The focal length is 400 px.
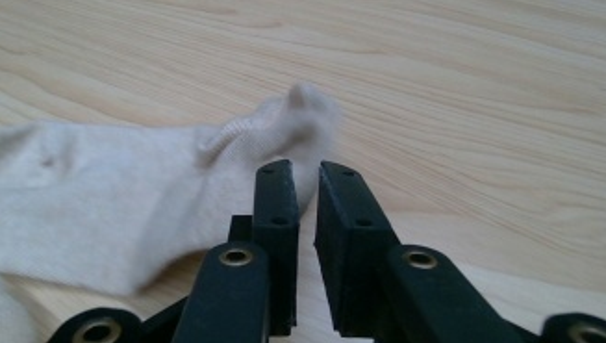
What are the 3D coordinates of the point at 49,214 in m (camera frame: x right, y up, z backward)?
(-0.096, -0.016, -0.144)

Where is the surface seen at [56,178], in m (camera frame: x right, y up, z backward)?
(-0.101, -0.003, -0.158)

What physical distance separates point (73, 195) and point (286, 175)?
10.2cm

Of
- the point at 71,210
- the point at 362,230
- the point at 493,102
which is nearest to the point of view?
the point at 362,230

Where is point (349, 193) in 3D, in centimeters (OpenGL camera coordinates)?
(1.0, -0.5, -8.8)

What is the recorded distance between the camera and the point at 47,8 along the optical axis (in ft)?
0.826

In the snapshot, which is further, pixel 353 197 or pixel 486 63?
pixel 486 63

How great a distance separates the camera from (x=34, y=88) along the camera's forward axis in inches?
7.97

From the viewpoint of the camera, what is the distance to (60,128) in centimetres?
17.1

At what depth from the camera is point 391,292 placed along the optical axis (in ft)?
0.220

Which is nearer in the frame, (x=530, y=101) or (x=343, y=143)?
(x=343, y=143)

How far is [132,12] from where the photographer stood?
0.254 meters

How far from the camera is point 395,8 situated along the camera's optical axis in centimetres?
27.7

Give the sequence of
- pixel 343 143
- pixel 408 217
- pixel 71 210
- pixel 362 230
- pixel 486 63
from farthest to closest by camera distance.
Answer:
pixel 486 63
pixel 343 143
pixel 408 217
pixel 71 210
pixel 362 230

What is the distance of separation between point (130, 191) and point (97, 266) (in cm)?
3.3

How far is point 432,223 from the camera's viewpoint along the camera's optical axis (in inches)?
6.62

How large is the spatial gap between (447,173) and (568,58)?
0.434 ft

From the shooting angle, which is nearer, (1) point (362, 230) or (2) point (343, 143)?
(1) point (362, 230)

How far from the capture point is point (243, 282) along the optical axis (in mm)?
63

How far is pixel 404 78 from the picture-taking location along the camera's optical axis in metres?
0.228

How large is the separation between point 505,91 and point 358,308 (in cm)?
19.3

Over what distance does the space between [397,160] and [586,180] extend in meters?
0.085

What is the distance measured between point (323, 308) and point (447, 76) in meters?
0.155
